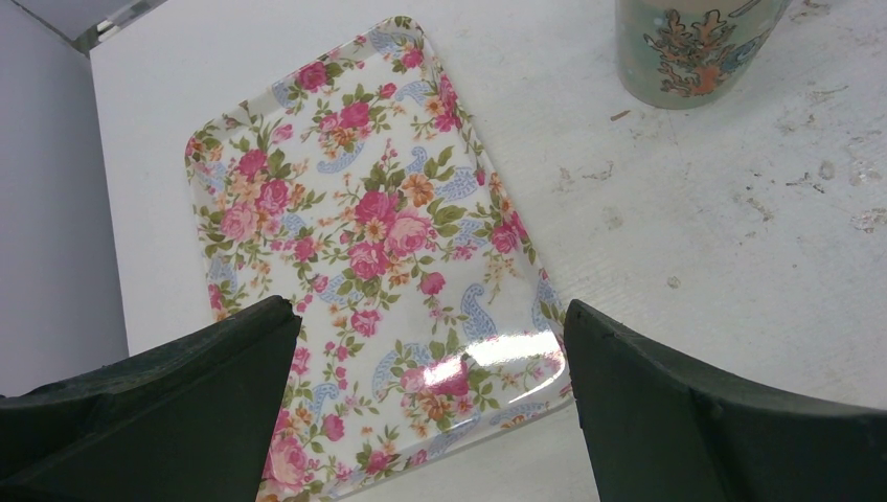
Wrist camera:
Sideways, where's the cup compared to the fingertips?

Right: 0.122 meters.

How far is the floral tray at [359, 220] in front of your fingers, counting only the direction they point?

0.135 meters.

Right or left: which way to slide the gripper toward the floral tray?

Left.

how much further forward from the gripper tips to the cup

0.135 meters.

